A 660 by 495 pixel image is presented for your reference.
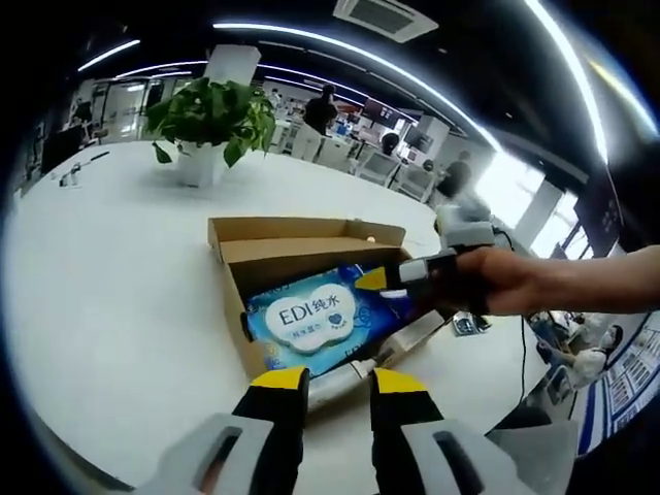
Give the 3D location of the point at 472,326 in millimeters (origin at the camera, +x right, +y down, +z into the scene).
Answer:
(310, 134, 428)

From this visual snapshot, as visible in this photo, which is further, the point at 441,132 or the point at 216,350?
the point at 441,132

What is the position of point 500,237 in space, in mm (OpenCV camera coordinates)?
(195, -38, 210)

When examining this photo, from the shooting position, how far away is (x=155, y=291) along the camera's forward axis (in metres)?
0.216

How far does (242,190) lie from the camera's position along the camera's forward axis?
51.8 centimetres

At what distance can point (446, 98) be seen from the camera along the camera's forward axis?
113.79 inches

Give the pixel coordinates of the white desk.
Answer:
(112,298)

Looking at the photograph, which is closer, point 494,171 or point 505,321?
point 505,321

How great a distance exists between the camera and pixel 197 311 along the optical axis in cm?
23.0

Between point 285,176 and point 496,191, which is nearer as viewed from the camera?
point 285,176

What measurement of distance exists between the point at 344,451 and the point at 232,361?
15.8 cm

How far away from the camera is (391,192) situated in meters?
1.123

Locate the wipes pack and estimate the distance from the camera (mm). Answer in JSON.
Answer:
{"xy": [315, 323], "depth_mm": 238}

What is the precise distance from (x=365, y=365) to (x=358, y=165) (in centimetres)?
262.9

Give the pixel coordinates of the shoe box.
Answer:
[269, 238]

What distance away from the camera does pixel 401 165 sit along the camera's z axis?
10.331 feet

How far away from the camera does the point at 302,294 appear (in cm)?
26.1

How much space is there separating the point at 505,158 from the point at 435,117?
2.176 m

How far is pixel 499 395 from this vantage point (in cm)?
29.3

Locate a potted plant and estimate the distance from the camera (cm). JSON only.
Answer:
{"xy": [201, 124], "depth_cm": 30.5}

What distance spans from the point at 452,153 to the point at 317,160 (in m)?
4.129
